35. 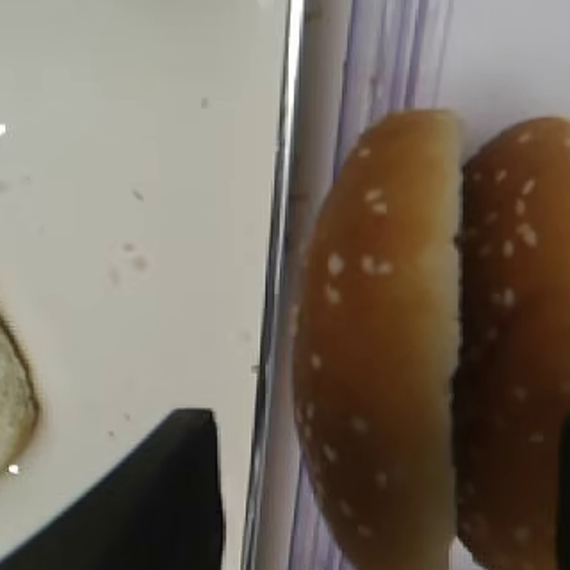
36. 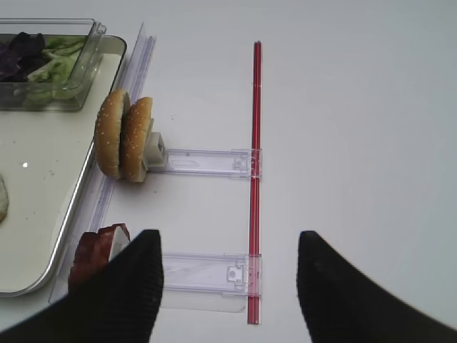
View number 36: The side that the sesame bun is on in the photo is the left.
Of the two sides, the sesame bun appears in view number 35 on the right.
